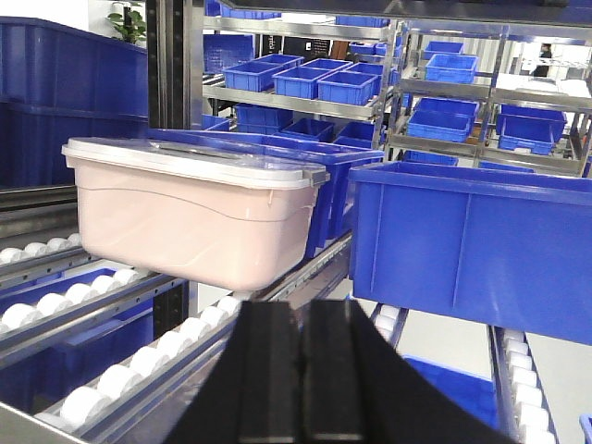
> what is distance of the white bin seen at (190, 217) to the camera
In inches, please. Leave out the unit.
20.8
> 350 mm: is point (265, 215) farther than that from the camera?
yes
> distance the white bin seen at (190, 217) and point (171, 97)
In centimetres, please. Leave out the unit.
47.1
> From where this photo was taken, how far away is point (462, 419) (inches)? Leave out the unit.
2.8
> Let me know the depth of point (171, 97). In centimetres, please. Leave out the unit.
91.9
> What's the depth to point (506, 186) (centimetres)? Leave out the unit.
50.7
